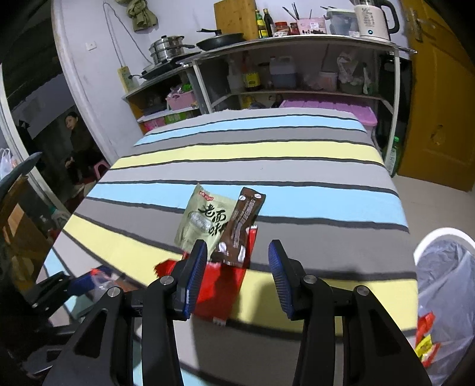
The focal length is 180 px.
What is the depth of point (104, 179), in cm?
36.8
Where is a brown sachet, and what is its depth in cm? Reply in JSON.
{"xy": [230, 251], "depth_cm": 14.3}
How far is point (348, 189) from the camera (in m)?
0.175
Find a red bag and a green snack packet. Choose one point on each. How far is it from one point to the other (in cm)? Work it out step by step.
Red bag: pixel (221, 283), depth ≈ 14.0 cm
Green snack packet: pixel (205, 217), depth ≈ 17.4 cm
Gap in the image plane ≈ 5.5 cm
Depth gap = 17.4 - 14.0 = 3.4 cm
Straight-line distance = √(gap in the image plane² + depth gap²) = √(5.5² + 3.4²) = 6.5 cm
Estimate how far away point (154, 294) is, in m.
0.066
